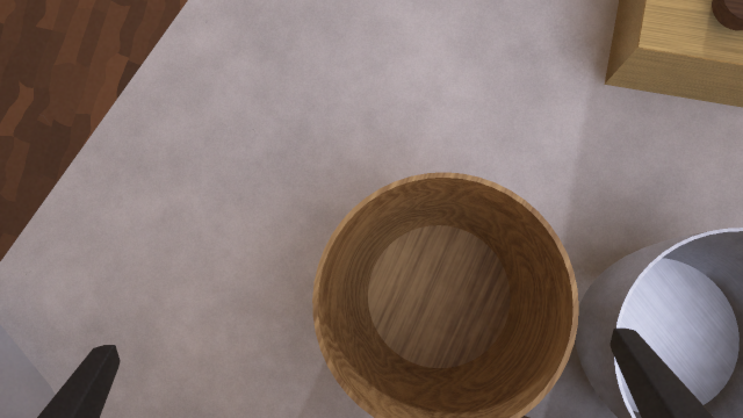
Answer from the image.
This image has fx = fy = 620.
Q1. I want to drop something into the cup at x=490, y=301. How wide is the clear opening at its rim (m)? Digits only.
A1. 0.088

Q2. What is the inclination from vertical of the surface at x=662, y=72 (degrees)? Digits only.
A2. 0

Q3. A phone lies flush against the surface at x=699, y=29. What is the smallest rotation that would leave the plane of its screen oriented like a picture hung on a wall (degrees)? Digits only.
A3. 90

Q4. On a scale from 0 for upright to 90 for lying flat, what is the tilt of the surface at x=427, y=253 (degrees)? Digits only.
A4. 90

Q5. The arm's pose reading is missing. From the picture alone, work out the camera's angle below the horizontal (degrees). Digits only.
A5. 82

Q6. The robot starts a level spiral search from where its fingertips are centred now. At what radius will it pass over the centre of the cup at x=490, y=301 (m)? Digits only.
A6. 0.019

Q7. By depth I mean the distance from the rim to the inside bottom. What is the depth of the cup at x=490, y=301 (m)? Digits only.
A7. 0.097

